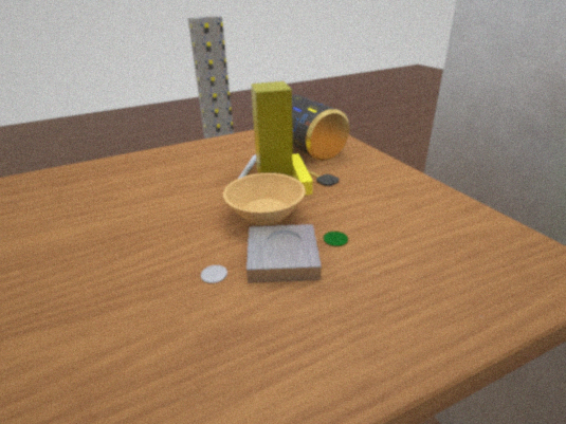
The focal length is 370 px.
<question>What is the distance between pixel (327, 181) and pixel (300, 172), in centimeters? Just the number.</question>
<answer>3.8</answer>
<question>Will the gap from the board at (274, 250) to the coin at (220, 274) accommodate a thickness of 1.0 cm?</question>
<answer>yes</answer>
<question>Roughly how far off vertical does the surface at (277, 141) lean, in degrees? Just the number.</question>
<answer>0</answer>
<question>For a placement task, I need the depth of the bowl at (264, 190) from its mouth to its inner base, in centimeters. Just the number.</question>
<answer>2.4</answer>
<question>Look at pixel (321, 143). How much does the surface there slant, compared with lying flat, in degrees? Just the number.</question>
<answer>90</answer>
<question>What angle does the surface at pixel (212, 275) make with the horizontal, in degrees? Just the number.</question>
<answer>0</answer>
